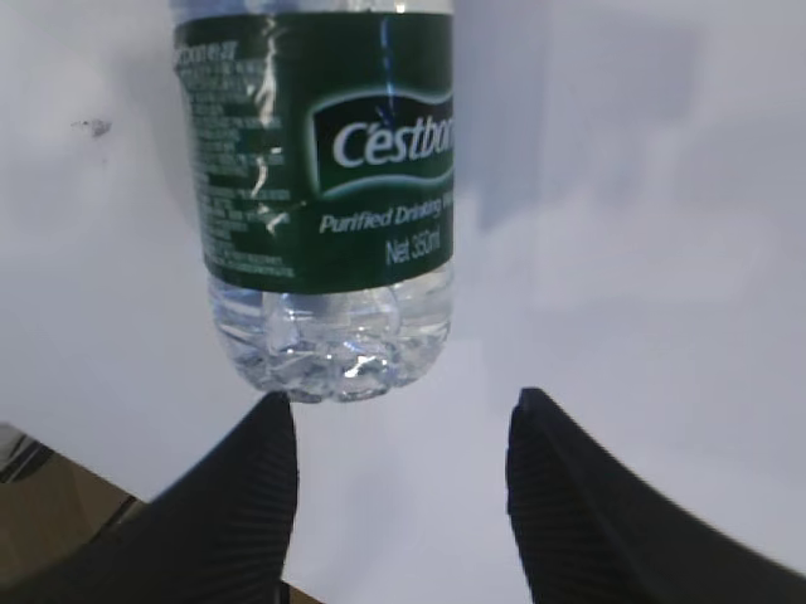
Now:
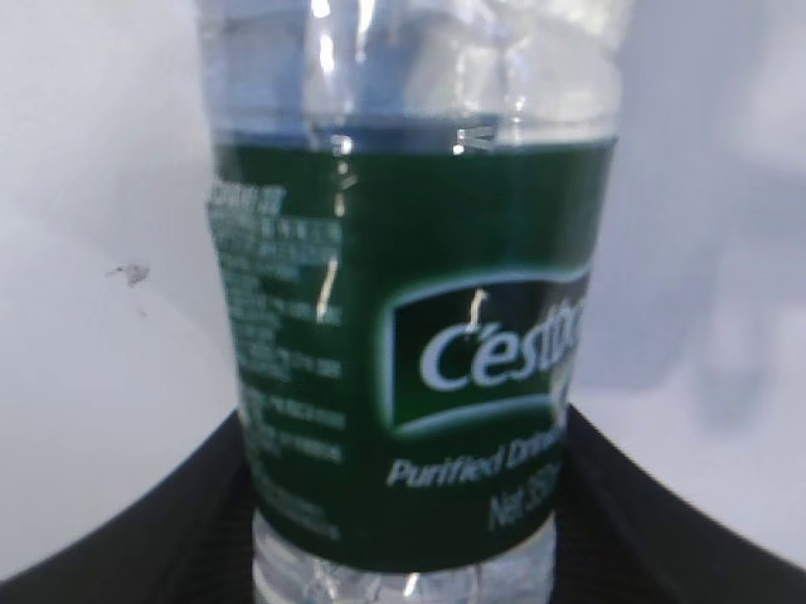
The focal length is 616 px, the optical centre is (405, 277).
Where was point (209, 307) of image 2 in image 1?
[159, 158]
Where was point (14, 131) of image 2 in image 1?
[2, 7]
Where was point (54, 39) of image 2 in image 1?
out of view
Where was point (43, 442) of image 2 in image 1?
[16, 272]
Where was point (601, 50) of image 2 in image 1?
out of view
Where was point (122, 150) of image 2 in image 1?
[91, 26]
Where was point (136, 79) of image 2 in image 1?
out of view
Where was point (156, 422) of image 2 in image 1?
[114, 253]
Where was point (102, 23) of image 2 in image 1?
out of view
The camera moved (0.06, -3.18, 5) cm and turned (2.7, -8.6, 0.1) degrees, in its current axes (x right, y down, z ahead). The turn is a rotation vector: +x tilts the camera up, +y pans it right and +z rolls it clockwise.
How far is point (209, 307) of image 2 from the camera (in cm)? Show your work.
Same point in image 1: (159, 158)
Lens distortion: small
Corrected for the turn = (159, 158) rotated by (-2.7, 8.6, -0.1) degrees = (262, 193)
Shift in y = 193 - 307 = -114 px
Pixels from centre = 193 - 277 = -84 px
Depth = (focal length × move down - pixels from centre × move ahead) / shift = (616 × (-3.18) - (-84) × 5) / (-114) = (-1958.88 - (-420)) / (-114) = -1538.88 / (-114) = 13.5 cm
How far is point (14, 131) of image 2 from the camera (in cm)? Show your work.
Same point in image 1: (2, 7)
Lens distortion: small
Corrected for the turn = (2, 7) rotated by (-2.7, 8.6, -0.1) degrees = (128, 61)
Shift in x = 128 - 14 = 114 px
Pixels from centre = 128 - 405 = -277 px
Depth = (focal length × move right - pixels from centre × move ahead) / shift = (616 × 0.06 - (-277) × 5) / 114 = (36.96 - (-1385)) / 114 = 1421.96 / 114 = 12.5 cm
